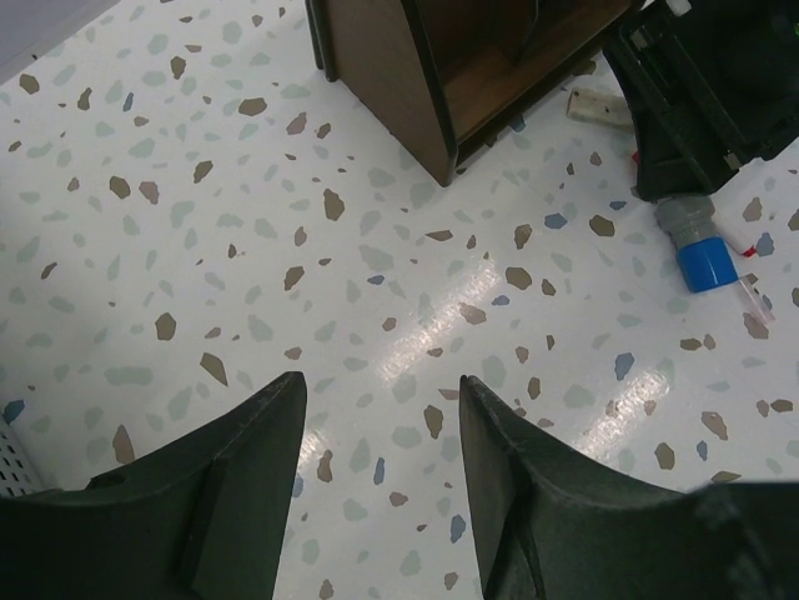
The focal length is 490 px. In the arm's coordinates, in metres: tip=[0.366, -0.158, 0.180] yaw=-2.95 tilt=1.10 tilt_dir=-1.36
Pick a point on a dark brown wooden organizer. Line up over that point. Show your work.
Dark brown wooden organizer: at (401, 55)
Where the gripper would land: (402, 409)
Error right in the picture ≈ 0.003 m
Error up in the picture ≈ 0.184 m
Picture right, in the arm's axes = (cos(yaw), sin(yaw)) = (cos(-2.95), sin(-2.95)) = (-0.982, -0.190)
Picture up, in the arm's axes = (-sin(yaw), cos(yaw)) = (0.190, -0.982)
Move = error right × picture right + error up × picture up = 0.003 × (-0.982, -0.190) + 0.184 × (0.190, -0.982) = (0.032, -0.181) m
Goal = tip + move = (0.366, -0.158) + (0.032, -0.181) = (0.398, -0.339) m
Length of the move = √(0.032² + (-0.181)²) = 0.184 m
Lined up before moving (within 0.02 m)? 0.184 ≥ 0.02, so no
